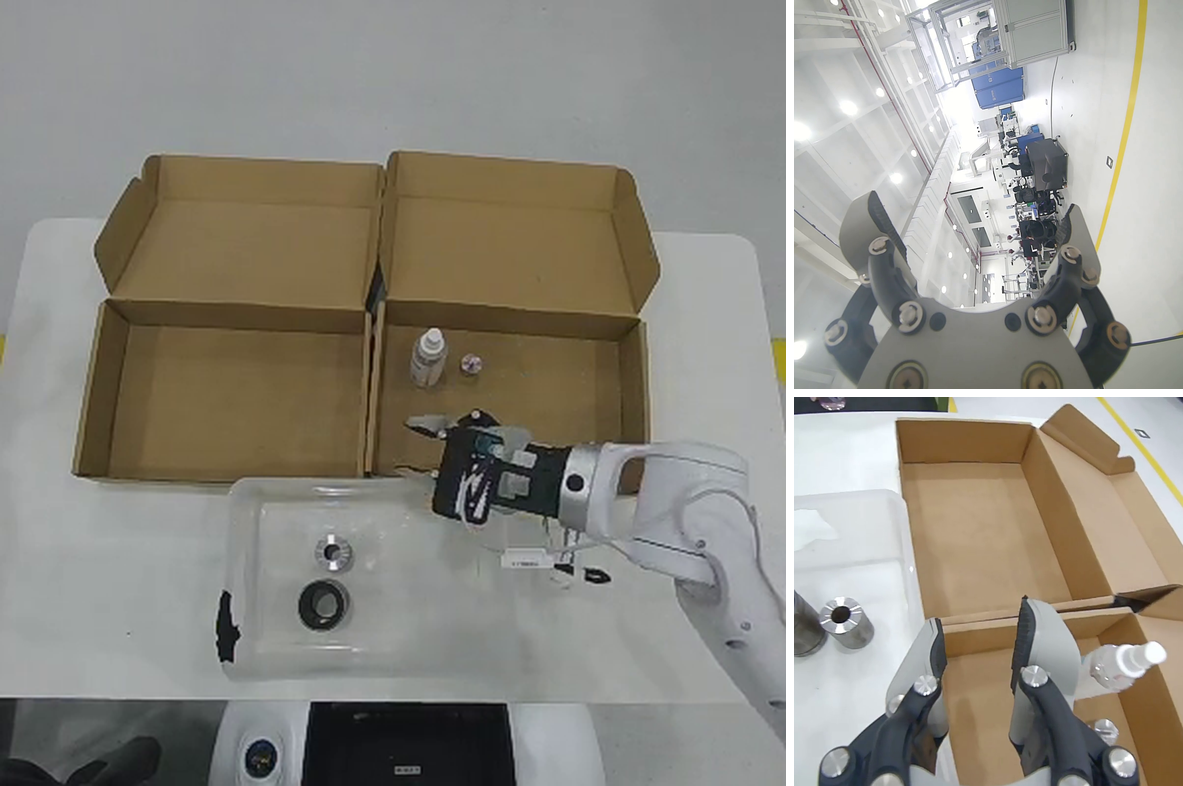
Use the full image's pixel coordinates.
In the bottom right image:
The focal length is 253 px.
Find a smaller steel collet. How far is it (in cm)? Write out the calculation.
Location: (847, 624)
Edge pixels: (833, 637), (862, 608)
Apparent span = √((862 - 833)² + (637 - 608)²) = 41 px
Actual span ≈ 3.8 cm
Distance from the camera = focal length · actual span / apparent span = 253 · 3.8 / 41 = 23.4 cm
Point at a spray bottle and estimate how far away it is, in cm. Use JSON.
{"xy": [1123, 665], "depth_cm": 19.0}
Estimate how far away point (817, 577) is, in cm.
30.2
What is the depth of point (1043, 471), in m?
0.38
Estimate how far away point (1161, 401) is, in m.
2.33
